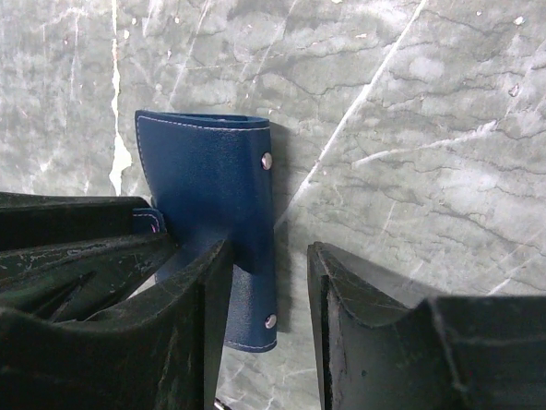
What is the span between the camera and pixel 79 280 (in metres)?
0.131

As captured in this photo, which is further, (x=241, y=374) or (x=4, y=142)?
(x=4, y=142)

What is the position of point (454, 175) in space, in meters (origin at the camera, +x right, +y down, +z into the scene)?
(0.059, -0.009, 0.115)

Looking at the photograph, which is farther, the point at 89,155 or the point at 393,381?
the point at 89,155

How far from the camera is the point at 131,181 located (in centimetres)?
20.9

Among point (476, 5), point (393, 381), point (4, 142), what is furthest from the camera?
point (4, 142)

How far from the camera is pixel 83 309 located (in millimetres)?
137

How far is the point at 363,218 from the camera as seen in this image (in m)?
0.136

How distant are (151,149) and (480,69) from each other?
0.422ft

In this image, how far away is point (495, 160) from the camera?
0.107 metres

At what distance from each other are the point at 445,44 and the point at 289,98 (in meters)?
0.057

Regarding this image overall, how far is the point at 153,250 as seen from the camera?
15.2 centimetres

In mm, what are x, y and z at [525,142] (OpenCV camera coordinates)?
(73, -18, 102)

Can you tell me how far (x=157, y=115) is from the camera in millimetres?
153

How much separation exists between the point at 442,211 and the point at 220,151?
0.081m

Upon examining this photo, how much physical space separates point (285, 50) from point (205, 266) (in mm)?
84

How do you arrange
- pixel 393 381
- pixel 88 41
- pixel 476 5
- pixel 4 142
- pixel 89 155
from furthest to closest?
pixel 4 142
pixel 89 155
pixel 88 41
pixel 476 5
pixel 393 381

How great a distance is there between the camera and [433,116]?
11.3cm

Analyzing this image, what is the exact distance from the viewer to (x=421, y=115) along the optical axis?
0.379ft

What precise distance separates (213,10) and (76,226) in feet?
0.347

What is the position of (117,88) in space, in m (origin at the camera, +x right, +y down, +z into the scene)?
(-0.082, -0.062, 0.194)

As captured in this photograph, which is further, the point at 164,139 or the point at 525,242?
the point at 164,139

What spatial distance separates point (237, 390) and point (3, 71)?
265mm
